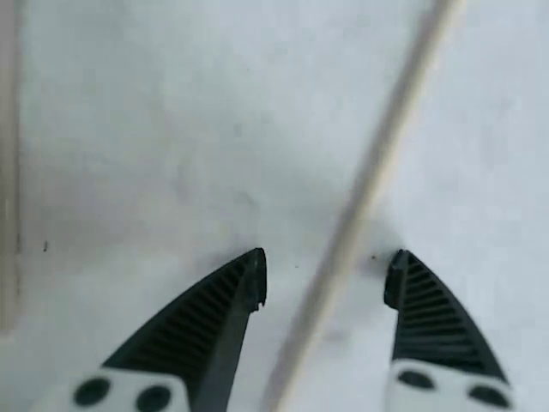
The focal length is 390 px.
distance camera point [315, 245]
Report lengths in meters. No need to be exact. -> 0.14 m.
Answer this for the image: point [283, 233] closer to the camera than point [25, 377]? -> Yes.
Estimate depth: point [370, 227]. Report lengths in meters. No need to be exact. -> 0.13 m.
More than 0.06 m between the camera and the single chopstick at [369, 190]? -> Yes.
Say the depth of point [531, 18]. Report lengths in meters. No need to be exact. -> 0.11 m.
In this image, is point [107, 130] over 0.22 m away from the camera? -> No.
